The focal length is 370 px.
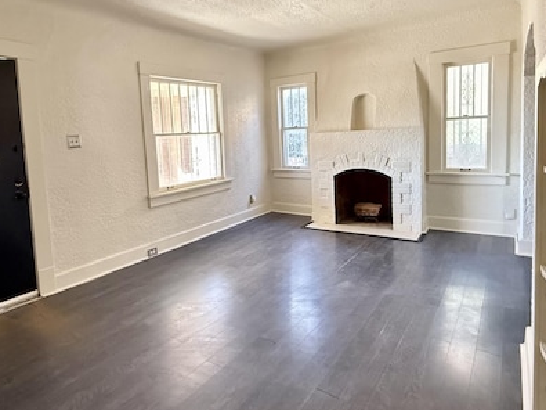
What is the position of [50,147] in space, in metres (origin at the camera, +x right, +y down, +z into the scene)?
(-1.89, -0.49, 2.96)

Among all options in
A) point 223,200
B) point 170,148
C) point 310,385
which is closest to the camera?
point 310,385

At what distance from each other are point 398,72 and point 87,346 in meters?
4.26

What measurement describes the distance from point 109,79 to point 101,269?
181 cm

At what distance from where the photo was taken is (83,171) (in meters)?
3.23

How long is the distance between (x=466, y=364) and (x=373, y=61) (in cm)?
364

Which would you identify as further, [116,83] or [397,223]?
[397,223]

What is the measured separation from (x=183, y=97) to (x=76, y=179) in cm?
168

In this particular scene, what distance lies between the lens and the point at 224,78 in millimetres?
4754

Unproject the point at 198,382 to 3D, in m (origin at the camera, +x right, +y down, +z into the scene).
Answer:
(-0.41, 0.92, 2.05)

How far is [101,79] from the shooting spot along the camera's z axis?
129 inches

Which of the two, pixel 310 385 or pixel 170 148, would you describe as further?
pixel 170 148

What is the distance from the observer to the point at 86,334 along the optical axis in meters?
2.49

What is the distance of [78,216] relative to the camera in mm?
3227

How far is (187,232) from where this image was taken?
4.42 metres

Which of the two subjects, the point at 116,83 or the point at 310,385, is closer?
the point at 310,385

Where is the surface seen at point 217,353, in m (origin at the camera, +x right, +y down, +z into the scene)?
(-0.34, 0.86, 2.30)

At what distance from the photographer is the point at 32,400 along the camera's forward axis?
189 cm

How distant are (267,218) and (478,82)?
3110 millimetres

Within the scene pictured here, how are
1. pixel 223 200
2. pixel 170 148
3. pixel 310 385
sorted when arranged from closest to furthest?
pixel 310 385 < pixel 170 148 < pixel 223 200

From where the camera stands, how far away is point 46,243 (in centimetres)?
302

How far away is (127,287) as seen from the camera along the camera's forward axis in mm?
3218

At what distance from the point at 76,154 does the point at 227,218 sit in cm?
229
